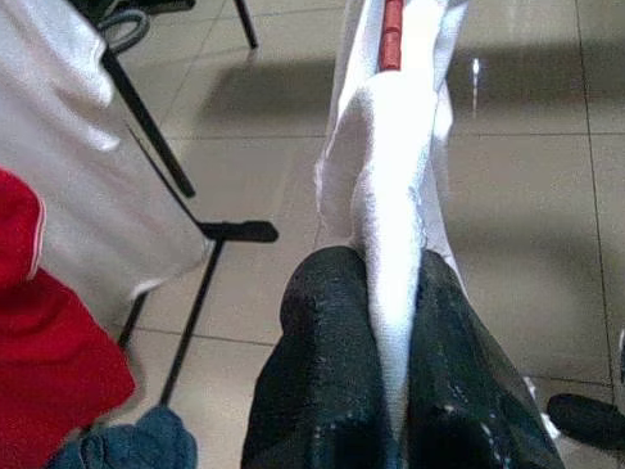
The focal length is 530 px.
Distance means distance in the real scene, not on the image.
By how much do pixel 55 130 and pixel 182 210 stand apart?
11.98 inches

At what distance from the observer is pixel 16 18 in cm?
63.4

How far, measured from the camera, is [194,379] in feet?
3.284

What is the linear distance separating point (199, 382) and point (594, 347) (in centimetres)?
71.1

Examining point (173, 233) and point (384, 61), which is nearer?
point (384, 61)

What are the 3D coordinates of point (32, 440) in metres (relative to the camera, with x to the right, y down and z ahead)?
(-0.443, 0.325, 0.836)

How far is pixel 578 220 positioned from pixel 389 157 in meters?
1.055

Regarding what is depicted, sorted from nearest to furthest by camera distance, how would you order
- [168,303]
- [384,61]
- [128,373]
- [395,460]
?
[395,460] → [384,61] → [128,373] → [168,303]

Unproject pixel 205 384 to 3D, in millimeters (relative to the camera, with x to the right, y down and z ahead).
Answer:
(-201, 284, 990)

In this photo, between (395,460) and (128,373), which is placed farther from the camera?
(128,373)

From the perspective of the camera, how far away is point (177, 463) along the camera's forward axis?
0.903 meters

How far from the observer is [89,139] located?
0.765 m

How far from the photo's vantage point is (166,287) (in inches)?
44.17

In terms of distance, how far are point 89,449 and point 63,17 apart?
713 millimetres

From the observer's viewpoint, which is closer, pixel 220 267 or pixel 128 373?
pixel 128 373

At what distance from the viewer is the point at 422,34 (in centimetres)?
12.0

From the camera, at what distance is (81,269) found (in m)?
0.922

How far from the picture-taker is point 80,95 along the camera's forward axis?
0.698 meters

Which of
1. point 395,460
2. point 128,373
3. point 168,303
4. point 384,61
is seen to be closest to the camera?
point 395,460

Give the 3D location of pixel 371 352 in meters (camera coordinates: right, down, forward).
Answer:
(0.007, 0.015, 0.064)

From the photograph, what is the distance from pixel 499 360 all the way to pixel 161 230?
0.947m

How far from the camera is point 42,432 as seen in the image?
2.751ft
